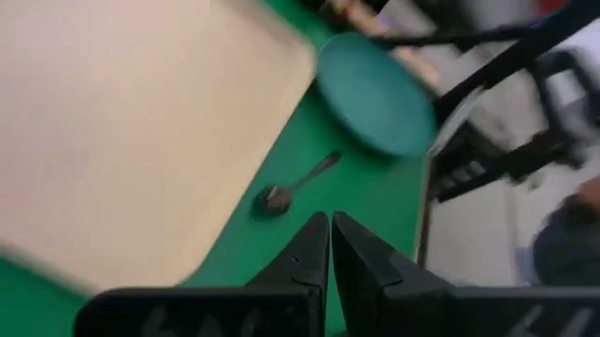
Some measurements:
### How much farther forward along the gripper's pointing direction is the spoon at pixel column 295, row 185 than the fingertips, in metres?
0.294 m

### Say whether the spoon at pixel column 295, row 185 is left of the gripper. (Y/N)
Y

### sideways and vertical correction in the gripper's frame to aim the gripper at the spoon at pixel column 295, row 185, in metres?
left: 0.021 m; down: 0.108 m

